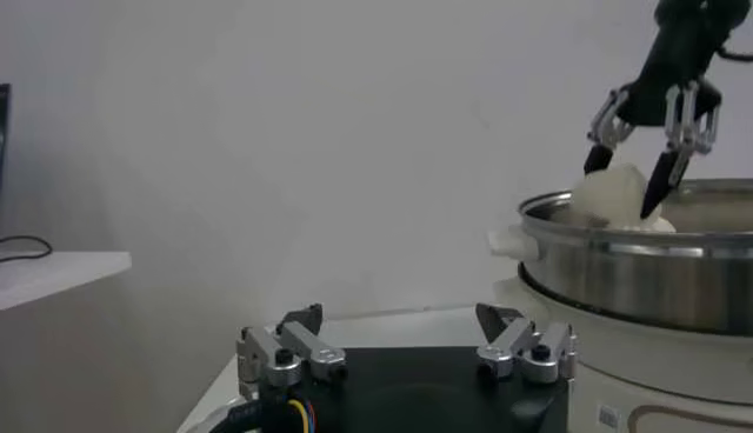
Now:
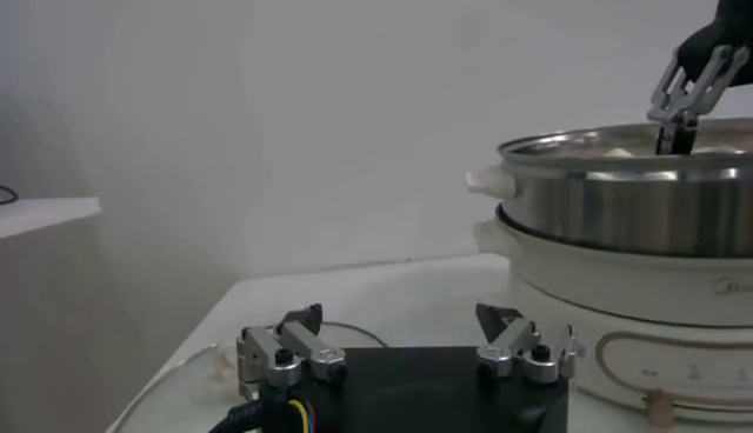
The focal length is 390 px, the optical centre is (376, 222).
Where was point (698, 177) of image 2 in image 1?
[724, 254]
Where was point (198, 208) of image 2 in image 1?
[219, 256]
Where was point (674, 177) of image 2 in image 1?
[700, 253]
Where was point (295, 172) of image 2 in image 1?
[315, 221]
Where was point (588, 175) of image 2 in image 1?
[611, 246]
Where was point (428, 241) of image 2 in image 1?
[446, 289]
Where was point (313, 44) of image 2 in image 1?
[333, 100]
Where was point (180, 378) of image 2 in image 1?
out of view
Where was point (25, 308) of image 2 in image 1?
[48, 354]
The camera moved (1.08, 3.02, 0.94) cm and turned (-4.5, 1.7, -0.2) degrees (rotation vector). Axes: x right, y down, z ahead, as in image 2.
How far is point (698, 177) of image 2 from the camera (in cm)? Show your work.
Match in image 1: (724, 254)
Lens distortion: small
With the camera's turn undone = (724, 254) rotated by (4.5, -1.7, 0.2) degrees = (703, 224)
Disparity in y = 224 - 177 = 47 px
Pixels from centre = 224 - 222 = 2 px
Depth = (focal length * move down - pixels from centre * move ahead) / disparity = (390 * 3.02 - 2 * 0.94) / 47 = (1177.8 - 1.88) / 47 = 1175.92 / 47 = 25.0 cm
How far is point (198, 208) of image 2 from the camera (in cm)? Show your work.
Match in image 1: (219, 256)
Lens distortion: small
With the camera's turn undone = (219, 256) rotated by (4.5, -1.7, 0.2) degrees = (206, 225)
Disparity in y = 225 - 208 = 17 px
Pixels from centre = 225 - 222 = 3 px
Depth = (focal length * move down - pixels from centre * move ahead) / disparity = (390 * 3.02 - 3 * 0.94) / 17 = (1177.8 - 2.82) / 17 = 1174.98 / 17 = 69.1 cm
